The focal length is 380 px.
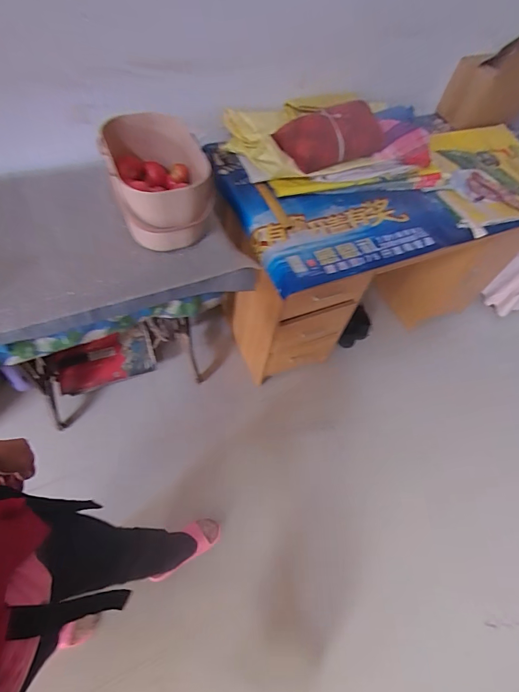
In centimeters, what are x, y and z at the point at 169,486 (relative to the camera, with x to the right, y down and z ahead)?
(-31.6, 49.4, 132.2)

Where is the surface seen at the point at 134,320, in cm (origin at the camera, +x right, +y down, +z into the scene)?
(-31.3, -6.5, 94.3)

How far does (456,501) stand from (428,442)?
0.745 ft

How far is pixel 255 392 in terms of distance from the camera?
150.2cm

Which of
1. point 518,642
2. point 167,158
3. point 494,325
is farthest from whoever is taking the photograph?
point 494,325

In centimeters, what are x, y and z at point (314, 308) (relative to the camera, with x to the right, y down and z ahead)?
(17.0, -11.6, 117.5)

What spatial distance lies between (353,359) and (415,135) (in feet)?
3.73

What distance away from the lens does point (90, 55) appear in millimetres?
806

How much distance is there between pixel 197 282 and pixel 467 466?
127.9 cm

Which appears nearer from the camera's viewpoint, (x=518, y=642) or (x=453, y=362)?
(x=518, y=642)

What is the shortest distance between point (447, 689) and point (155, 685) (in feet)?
2.69

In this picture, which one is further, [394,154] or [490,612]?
[490,612]

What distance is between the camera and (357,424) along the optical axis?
1.49m

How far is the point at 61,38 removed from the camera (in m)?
0.79

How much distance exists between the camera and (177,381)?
1456 mm

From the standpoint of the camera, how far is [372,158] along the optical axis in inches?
41.77

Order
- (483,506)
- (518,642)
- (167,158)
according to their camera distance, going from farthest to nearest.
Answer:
(483,506), (518,642), (167,158)

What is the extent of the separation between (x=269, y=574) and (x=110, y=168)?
1.24 meters

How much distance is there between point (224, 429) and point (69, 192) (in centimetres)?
94.0

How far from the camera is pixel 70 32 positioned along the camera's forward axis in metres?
0.77

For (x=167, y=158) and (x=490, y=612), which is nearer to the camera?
(x=167, y=158)

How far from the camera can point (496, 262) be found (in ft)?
5.03

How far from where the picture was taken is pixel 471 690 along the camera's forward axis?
3.559ft
